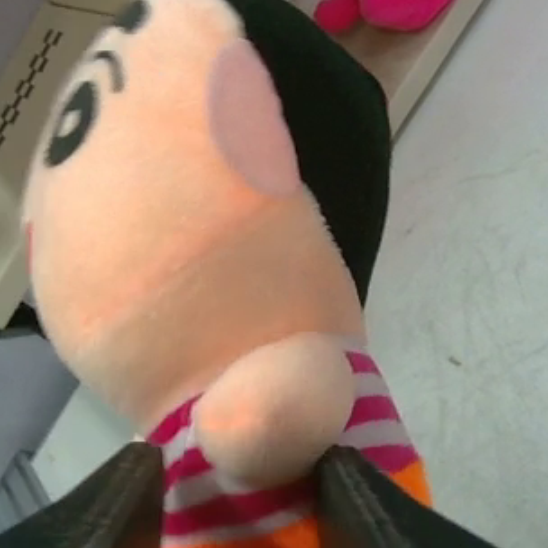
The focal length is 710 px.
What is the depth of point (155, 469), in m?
0.13
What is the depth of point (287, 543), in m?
0.14
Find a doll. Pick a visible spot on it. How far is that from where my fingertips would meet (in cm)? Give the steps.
Where the fingertips would meet: pixel (227, 447), depth: about 14.9 cm
Doll: pixel (206, 190), depth: about 14.3 cm
Forward = object depth - fingertip depth = 14.3 - 14.9 = -0.6 cm
Right of the fingertips: about -0.4 cm
Down from the fingertips: about -5.3 cm
Distance = sqrt(forward^2 + right^2 + down^2) = sqrt((-0.6)^2 + (-0.4)^2 + (-5.3)^2) = 5.3 cm
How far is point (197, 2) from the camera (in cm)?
15.7
